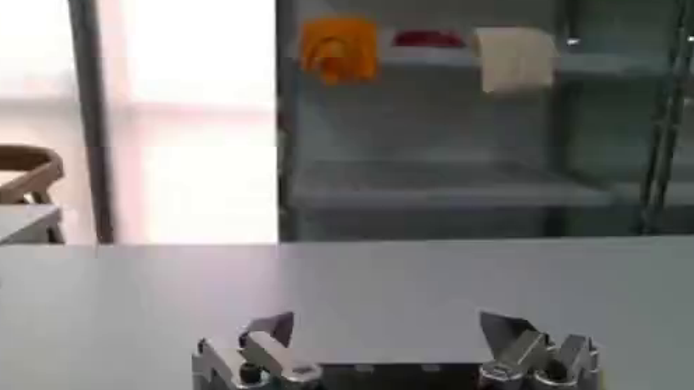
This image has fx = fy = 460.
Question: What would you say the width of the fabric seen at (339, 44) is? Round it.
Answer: 7 in

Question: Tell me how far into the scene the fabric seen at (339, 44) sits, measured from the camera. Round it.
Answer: 43 in

